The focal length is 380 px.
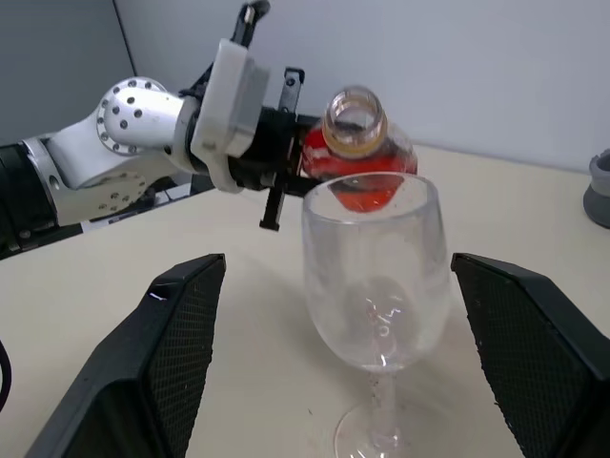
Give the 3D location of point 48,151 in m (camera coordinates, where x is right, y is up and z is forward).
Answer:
(-0.171, 0.053, 0.250)

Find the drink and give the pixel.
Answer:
(367, 198)

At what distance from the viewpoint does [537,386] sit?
0.223 feet

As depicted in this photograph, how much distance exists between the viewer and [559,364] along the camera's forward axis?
0.205 feet

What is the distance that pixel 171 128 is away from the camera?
0.802ft

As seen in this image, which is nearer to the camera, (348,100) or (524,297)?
(524,297)

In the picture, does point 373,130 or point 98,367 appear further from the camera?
point 373,130

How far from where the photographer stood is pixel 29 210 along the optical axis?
240 millimetres

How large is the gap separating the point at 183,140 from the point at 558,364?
0.235m

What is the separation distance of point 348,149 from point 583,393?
166 millimetres

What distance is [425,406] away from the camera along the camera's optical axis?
267 millimetres

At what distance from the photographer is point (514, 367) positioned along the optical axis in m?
0.075

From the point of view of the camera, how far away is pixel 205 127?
0.203 metres

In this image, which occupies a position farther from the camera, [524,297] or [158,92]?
[158,92]

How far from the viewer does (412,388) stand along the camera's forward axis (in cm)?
28.1

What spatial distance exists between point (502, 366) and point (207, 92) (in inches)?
7.01

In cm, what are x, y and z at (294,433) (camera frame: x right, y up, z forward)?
(-0.6, -14.4, 26.4)

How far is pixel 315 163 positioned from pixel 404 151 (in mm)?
53
